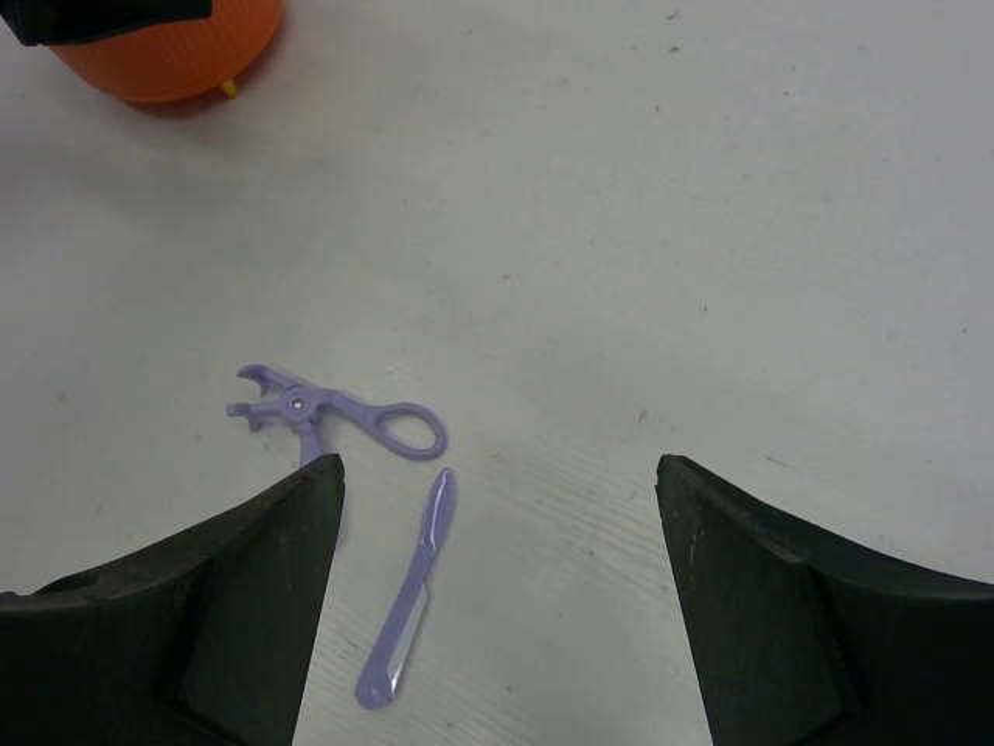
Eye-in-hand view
What is the lateral distance, with direction, from the gripper tips to the orange tub at <163, 62>? Use meters. Leave out the unit. Count right as positive. -0.189
If the hand keeps moving straight where it points, how far until the fingertips are level with the orange tub at <163, 62>? Use meters. Leave out the unit. 0.281
